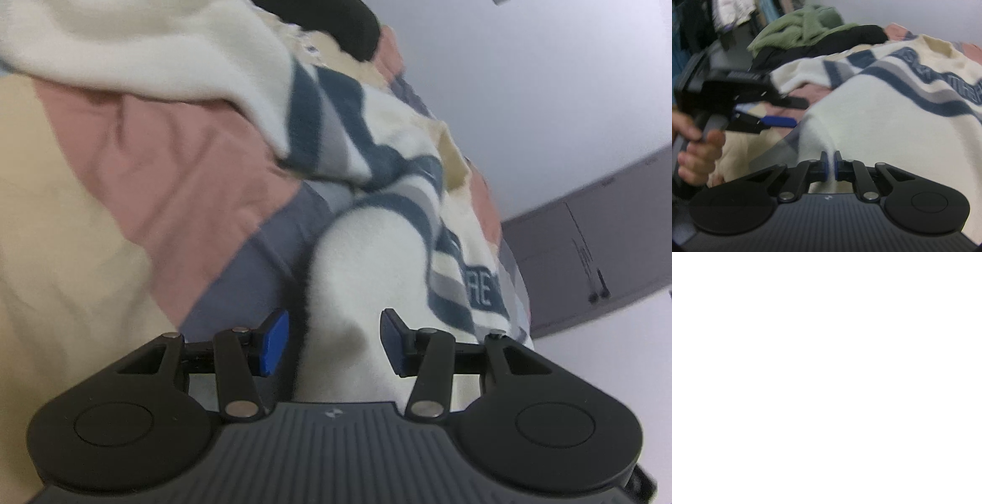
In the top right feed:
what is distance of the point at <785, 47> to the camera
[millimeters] ~560 millimeters
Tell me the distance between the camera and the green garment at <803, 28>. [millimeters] ~564 millimeters
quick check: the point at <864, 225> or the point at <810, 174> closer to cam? the point at <864, 225>
